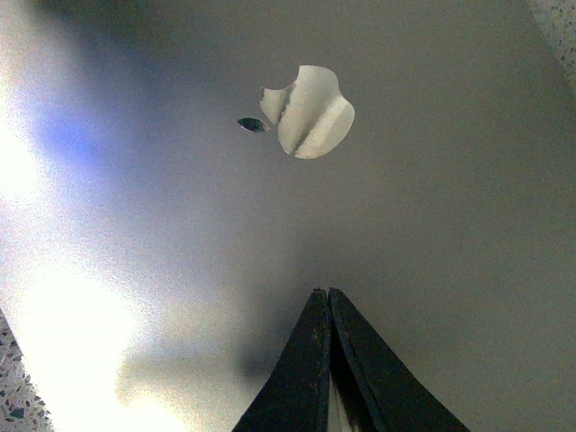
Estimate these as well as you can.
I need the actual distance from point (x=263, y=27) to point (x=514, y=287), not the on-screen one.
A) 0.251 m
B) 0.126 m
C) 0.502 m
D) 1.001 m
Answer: B
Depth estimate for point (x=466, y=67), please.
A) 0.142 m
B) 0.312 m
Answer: A
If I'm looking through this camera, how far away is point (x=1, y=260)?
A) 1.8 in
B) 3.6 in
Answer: B
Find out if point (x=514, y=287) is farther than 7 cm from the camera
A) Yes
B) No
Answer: A
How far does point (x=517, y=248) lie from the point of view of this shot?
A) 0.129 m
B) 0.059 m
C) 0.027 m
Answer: A
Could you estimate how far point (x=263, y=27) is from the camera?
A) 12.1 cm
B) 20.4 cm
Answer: A
